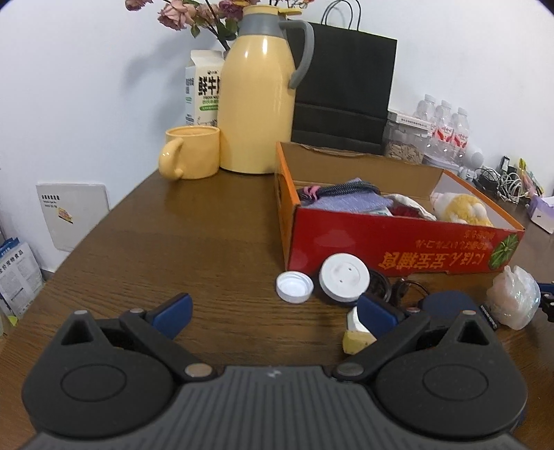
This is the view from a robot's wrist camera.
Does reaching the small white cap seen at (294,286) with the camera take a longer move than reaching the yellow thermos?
no
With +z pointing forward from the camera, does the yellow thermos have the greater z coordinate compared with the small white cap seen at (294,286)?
yes
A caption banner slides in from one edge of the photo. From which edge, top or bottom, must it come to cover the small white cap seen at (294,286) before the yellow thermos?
bottom
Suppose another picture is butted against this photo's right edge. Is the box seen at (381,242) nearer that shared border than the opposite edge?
yes
